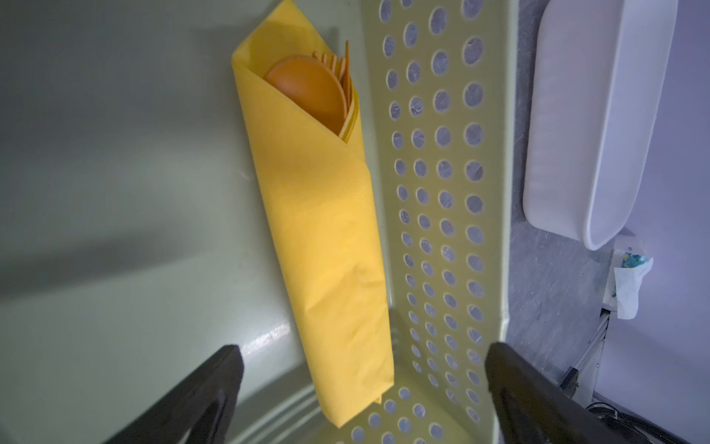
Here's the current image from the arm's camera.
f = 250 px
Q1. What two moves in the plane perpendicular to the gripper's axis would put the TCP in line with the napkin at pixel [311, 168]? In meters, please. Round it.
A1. 0.02 meters left, 0.06 meters up

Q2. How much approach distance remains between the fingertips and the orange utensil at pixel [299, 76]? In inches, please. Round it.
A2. roughly 2 inches

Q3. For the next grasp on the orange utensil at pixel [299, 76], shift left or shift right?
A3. left

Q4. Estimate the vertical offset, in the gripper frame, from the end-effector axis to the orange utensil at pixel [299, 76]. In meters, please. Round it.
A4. 0.09 meters up

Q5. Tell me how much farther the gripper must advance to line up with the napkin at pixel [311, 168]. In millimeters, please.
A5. roughly 45 millimeters

